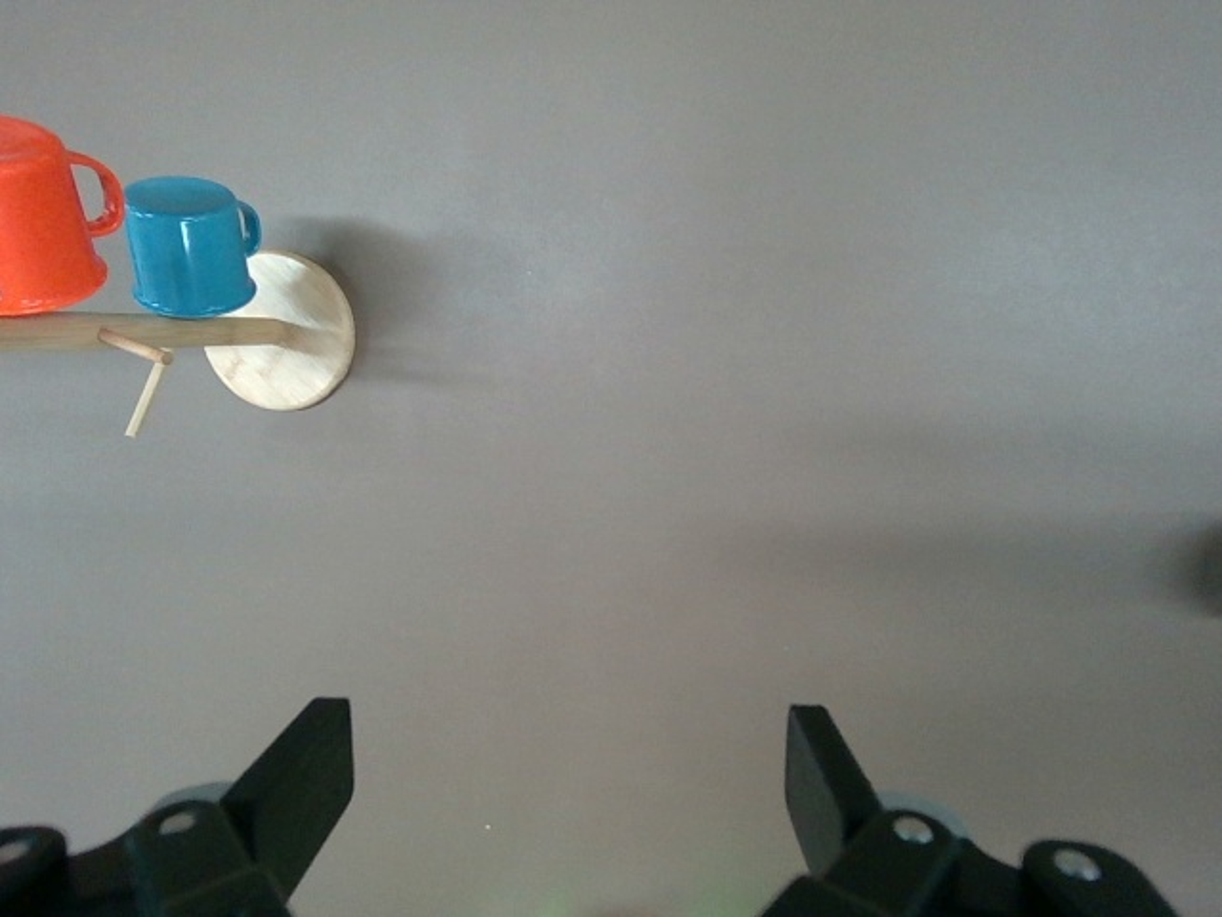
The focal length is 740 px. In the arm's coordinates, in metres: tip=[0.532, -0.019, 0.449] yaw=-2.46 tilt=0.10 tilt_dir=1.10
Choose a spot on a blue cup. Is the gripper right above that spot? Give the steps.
Blue cup: pixel (193, 237)
Where the gripper would land: (656, 470)
Offset right in the picture ≈ -0.276 m
Offset up in the picture ≈ 0.170 m
Picture right, in the arm's axes = (cos(yaw), sin(yaw)) = (cos(-2.46), sin(-2.46)) = (-0.777, -0.630)
Picture up, in the arm's axes = (-sin(yaw), cos(yaw)) = (0.630, -0.777)
Move = offset right × picture right + offset up × picture up = -0.276 × (-0.777, -0.630) + 0.170 × (0.630, -0.777) = (0.322, 0.042) m
Goal = tip + move = (0.532, -0.019) + (0.322, 0.042) = (0.854, 0.023) m
Length of the move = √(0.322² + 0.042²) = 0.325 m
Lined up (within 0.02 m)? 0.325 ≥ 0.02, so no
